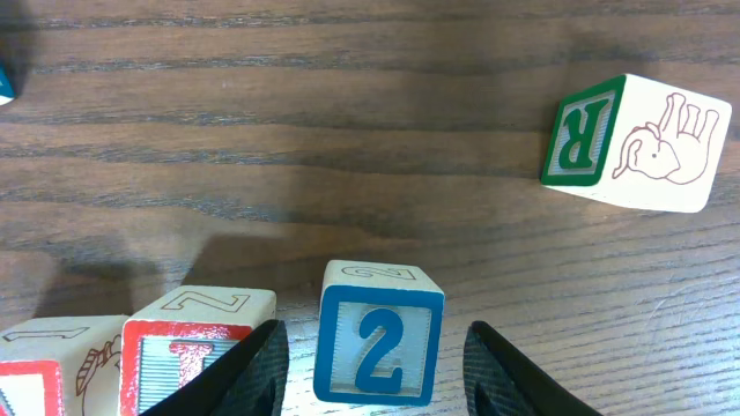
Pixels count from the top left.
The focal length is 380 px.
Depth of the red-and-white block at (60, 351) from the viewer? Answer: ~8.8 centimetres
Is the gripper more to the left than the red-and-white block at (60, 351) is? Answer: no
